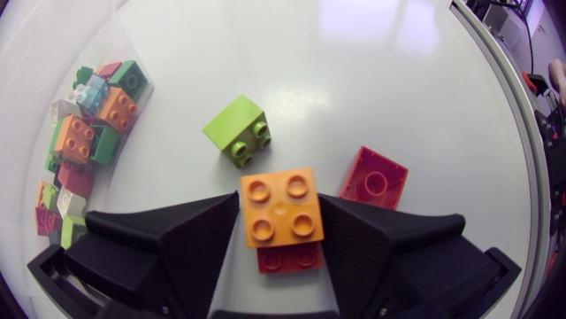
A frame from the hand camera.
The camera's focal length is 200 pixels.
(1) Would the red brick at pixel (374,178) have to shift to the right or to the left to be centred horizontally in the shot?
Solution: left
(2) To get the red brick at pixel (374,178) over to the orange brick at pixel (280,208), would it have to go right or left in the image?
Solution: left
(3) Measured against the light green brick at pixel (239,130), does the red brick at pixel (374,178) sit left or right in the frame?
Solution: right
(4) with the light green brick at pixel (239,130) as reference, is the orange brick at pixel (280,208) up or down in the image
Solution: down
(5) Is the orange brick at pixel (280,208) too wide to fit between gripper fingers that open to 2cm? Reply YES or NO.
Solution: YES
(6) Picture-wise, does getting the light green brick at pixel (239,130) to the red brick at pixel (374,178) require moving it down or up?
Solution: down
